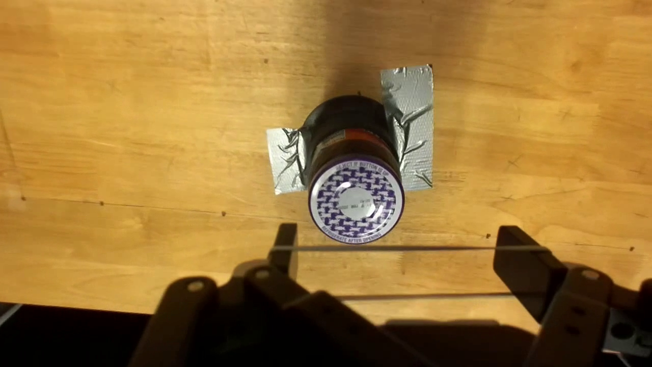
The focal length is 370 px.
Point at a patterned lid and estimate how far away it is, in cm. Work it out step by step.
Location: (356, 189)
Edge pixels: (309, 200), (403, 200)
Apparent span = 403 - 309 = 94 px
Actual span: about 6.2 cm
Depth = focal length * actual span / apparent span = 370 * 6.2 / 94 = 24.4 cm
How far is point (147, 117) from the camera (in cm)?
36.8
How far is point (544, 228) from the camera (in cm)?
39.9
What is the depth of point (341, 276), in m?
0.432
